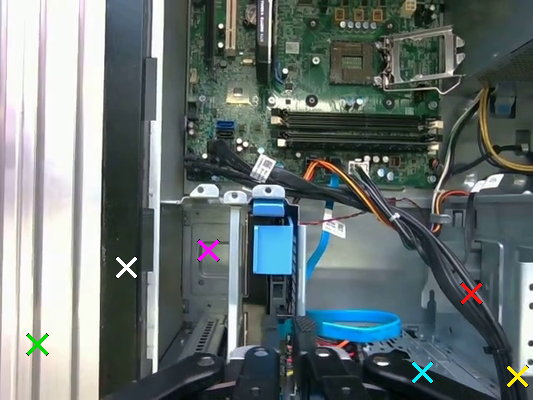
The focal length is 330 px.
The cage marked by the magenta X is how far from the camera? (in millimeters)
330 millimeters.
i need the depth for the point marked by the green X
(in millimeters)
332 millimeters.
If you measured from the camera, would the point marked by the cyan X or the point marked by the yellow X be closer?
The point marked by the cyan X.
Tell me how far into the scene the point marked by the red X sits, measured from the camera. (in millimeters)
221 millimeters.
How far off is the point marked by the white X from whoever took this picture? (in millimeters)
160 millimeters.
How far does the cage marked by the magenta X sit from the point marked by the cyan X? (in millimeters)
249 millimeters.
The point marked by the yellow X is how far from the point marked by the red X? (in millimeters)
50 millimeters.
